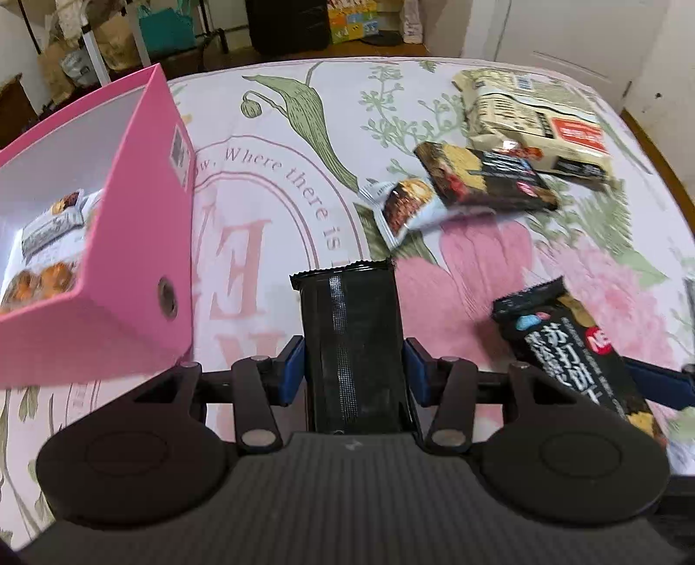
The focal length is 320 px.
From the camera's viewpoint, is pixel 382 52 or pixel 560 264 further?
pixel 382 52

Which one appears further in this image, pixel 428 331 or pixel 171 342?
pixel 428 331

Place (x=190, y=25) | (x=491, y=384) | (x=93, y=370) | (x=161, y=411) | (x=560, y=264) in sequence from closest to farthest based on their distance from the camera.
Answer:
(x=161, y=411) → (x=491, y=384) → (x=93, y=370) → (x=560, y=264) → (x=190, y=25)

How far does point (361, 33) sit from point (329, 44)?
0.187m

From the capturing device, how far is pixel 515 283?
0.210m

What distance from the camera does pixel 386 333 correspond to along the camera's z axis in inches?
5.58

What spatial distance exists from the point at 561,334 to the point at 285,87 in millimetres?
366

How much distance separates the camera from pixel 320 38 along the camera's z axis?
1243 mm

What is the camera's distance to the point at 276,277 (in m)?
0.213

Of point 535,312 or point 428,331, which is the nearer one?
point 535,312

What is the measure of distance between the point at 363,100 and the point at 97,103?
0.266m

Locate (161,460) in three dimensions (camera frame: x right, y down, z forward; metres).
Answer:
(-0.038, 0.038, 0.048)

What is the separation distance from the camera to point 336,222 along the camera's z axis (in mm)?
234

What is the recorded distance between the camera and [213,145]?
28.3 cm

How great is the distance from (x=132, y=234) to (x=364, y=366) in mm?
130

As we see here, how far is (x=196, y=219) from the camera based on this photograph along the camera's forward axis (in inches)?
9.51

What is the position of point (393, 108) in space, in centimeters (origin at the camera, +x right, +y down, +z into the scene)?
(4.4, -16.6, 30.7)

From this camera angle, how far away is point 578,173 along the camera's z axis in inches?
9.76

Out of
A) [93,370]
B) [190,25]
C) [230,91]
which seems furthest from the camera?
[190,25]

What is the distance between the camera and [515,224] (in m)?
0.235

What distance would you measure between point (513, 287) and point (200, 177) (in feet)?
0.896

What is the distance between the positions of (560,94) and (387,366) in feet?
1.153

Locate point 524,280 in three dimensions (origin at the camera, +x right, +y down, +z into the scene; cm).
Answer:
(12.5, 0.8, 21.1)
